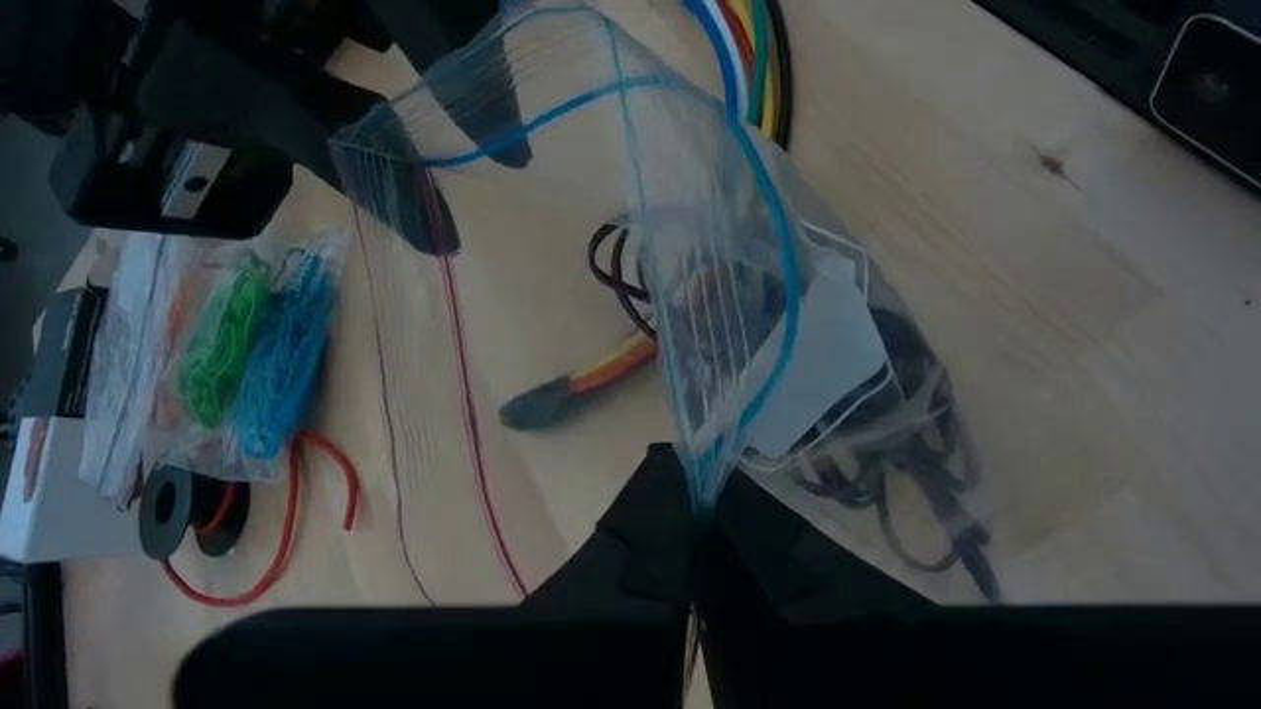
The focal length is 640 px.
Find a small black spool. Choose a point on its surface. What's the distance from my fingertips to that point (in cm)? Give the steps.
Where the fingertips would meet: pixel (694, 472), depth ≈ 11.0 cm
Small black spool: pixel (182, 499), depth ≈ 38.2 cm
Ahead = object depth − fingertip depth = 38.2 − 11.0 = 27.2 cm
Right of the fingertips ≈ -28.4 cm
Down from the fingertips ≈ 6.5 cm
Straight-line distance = √(ahead² + right² + down²) = √(27.2² + (-28.4)² + 6.5²) = 39.9 cm
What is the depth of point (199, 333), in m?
0.366
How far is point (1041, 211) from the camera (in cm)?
19.7
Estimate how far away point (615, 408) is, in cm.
26.7
